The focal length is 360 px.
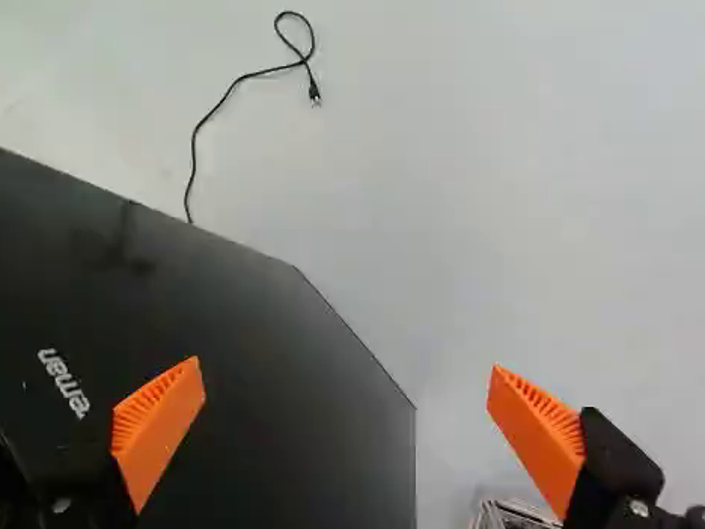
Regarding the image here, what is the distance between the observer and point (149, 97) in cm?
111.3

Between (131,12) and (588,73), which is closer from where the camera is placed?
(588,73)

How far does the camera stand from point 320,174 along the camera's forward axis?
0.99 meters

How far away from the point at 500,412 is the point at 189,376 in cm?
14.6

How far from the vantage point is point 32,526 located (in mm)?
95

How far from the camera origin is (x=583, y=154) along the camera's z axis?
2.892 ft

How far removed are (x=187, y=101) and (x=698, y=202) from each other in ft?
4.39

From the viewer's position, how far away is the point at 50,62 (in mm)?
1196

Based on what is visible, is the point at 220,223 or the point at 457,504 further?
the point at 220,223

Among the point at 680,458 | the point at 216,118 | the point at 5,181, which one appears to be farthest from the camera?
the point at 216,118

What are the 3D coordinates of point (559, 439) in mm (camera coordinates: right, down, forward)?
(72, 61, 122)

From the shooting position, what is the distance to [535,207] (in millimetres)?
881

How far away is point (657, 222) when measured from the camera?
32.75 inches

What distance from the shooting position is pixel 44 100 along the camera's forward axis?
1.18 m

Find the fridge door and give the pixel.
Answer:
(282, 495)

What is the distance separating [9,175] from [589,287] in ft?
3.24

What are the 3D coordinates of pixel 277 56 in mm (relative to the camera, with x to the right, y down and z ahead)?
(-210, -582, 1058)

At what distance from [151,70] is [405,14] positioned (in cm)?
76.4
